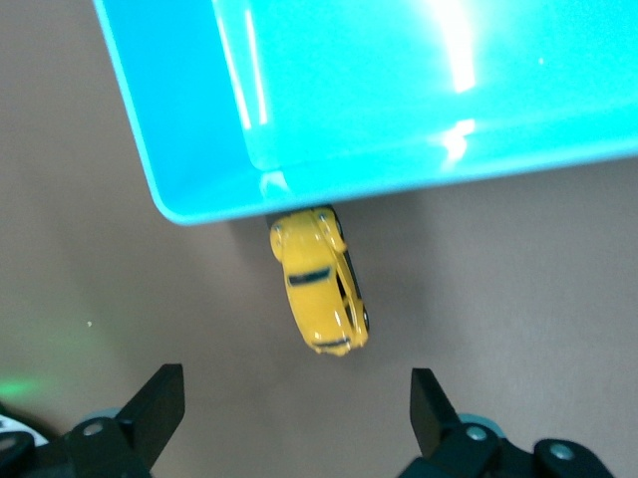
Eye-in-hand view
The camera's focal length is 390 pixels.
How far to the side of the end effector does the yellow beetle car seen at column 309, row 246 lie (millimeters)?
right by 2
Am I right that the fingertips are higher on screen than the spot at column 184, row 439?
yes
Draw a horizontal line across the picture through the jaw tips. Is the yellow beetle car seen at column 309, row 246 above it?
yes
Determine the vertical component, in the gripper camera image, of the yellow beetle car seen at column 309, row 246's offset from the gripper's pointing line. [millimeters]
up by 53
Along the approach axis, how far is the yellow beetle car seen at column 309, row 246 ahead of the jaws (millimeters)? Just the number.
88
